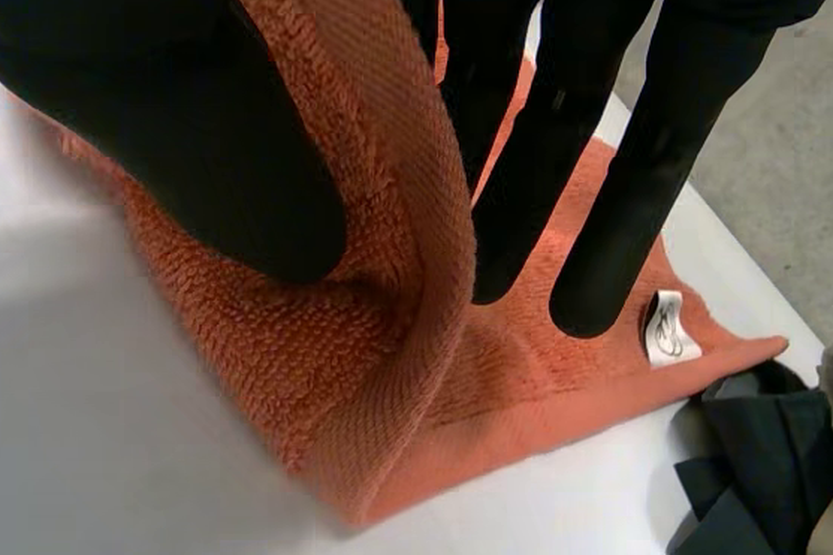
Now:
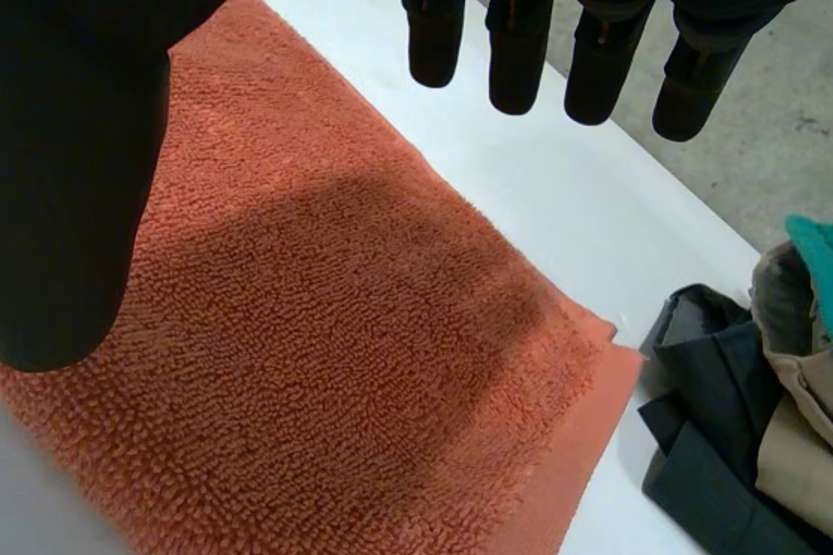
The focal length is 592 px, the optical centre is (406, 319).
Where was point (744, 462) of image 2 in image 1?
[790, 546]
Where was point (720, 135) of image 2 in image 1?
[801, 216]
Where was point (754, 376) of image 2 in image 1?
[818, 449]
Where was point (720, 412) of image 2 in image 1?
[770, 483]
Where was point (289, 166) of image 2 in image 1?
moved
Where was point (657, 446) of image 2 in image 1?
[690, 509]
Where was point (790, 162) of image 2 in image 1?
out of view
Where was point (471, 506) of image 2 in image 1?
moved
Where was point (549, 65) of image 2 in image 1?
hidden
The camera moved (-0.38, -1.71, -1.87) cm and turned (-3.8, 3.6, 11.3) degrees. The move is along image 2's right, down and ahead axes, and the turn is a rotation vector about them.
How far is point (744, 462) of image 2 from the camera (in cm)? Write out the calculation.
Match in image 1: (790, 546)
Lens distortion: small
Corrected for the turn = (790, 546) rotated by (3.8, -3.6, -11.3) degrees = (764, 424)
Parallax in y = 424 − 462 = -38 px
Pixels from centre = 424 − 319 = 105 px
Depth = (focal length × move down − pixels from centre × move ahead) ÷ parallax = (592 × (-1.71) − 105 × (-1.87)) ÷ (-38) = (-1012.32 − (-196.35)) ÷ (-38) = -815.97 ÷ (-38) = 21.5 cm
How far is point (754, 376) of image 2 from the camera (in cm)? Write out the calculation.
Match in image 1: (818, 449)
Lens distortion: small
Corrected for the turn = (818, 449) rotated by (3.8, -3.6, -11.3) degrees = (775, 329)
Parallax in y = 329 − 376 = -47 px
Pixels from centre = 329 − 319 = 10 px
Depth = (focal length × move down − pixels from centre × move ahead) ÷ parallax = (592 × (-1.71) − 10 × (-1.87)) ÷ (-47) = (-1012.32 − (-18.7)) ÷ (-47) = -993.62 ÷ (-47) = 21.1 cm
